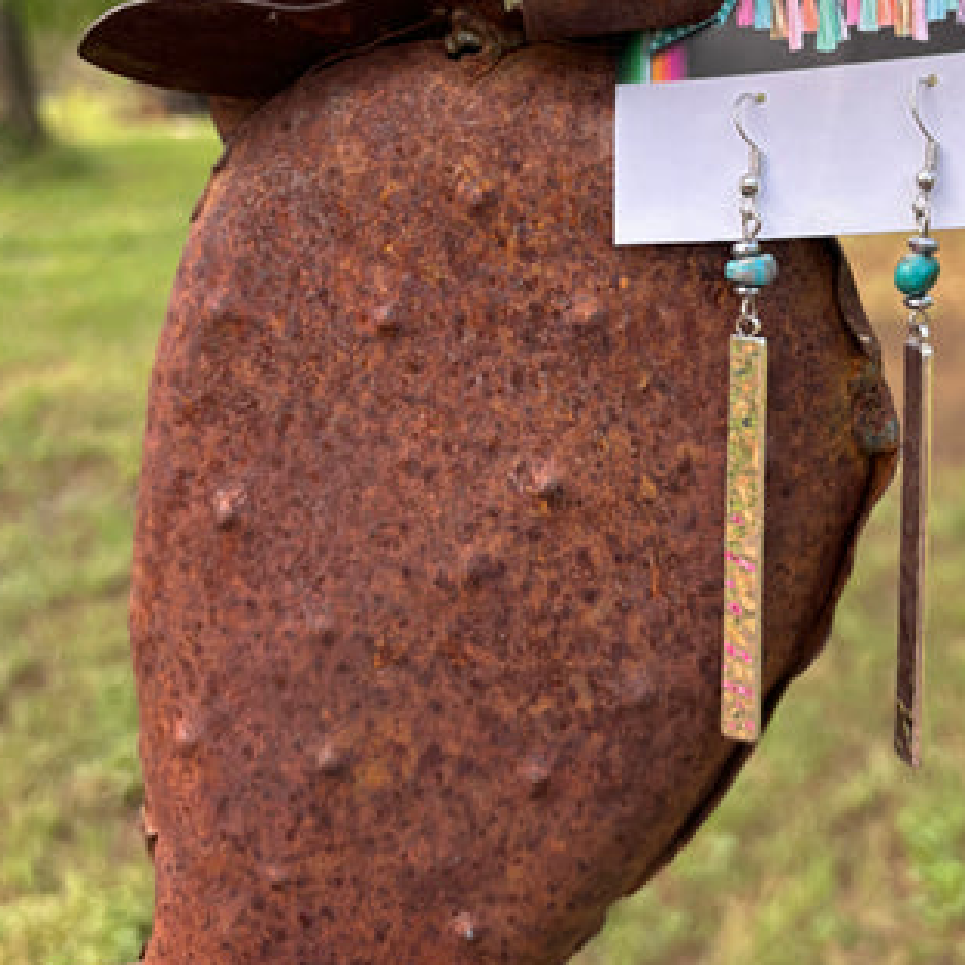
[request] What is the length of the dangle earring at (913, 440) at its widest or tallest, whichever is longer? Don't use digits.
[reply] Twelve centimetres.
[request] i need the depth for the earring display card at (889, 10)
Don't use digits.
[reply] Thirty-five centimetres.
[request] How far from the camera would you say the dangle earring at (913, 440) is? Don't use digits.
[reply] Thirty-six centimetres.
